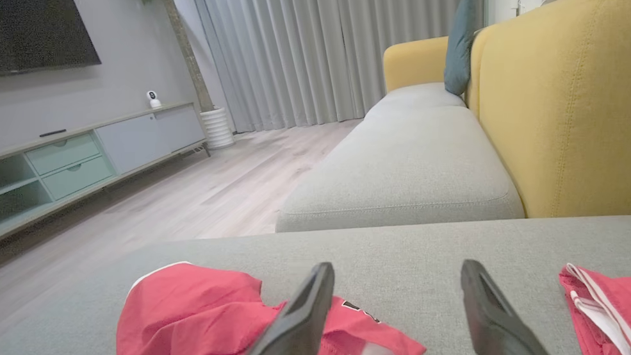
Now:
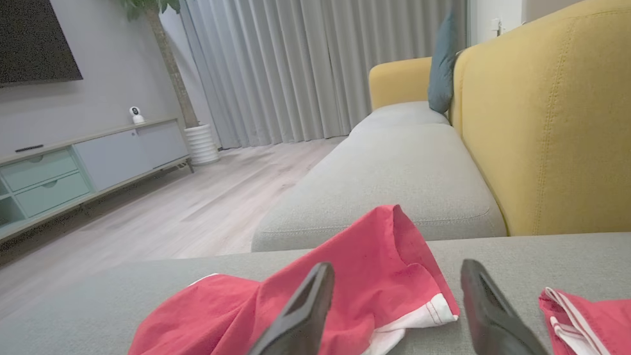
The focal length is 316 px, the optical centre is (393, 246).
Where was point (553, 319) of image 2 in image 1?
[573, 293]
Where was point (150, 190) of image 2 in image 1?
[168, 174]
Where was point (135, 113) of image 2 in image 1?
[152, 97]
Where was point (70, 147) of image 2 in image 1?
[91, 132]
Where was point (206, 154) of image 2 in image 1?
[222, 138]
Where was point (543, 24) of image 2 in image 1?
[567, 5]
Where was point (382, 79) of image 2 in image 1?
[396, 61]
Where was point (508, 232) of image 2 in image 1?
[526, 214]
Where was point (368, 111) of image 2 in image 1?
[382, 94]
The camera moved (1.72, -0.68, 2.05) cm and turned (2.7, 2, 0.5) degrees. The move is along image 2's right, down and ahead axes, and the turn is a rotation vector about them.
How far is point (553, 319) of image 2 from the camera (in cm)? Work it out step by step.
Same point in image 1: (573, 293)
Lens distortion: small
With the camera's turn undone = (573, 293) rotated by (-2.7, -2, -0.5) degrees = (560, 306)
Shift in y = 306 − 319 = -13 px
Pixels from centre = 306 − 246 = 60 px
Depth = (focal length × move down − pixels from centre × move ahead) ÷ shift = (316 × (-0.68) − 60 × 2.05) ÷ (-13) = (-214.88 − 123) ÷ (-13) = -337.88 ÷ (-13) = 26.0 cm
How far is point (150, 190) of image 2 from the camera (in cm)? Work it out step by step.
Same point in image 1: (168, 174)
Lens distortion: small
With the camera's turn undone = (168, 174) rotated by (-2.7, -2, -0.5) degrees = (153, 190)
Shift in x = 153 − 150 = 3 px, too small to triangulate
Depth ≈ 255.4 cm
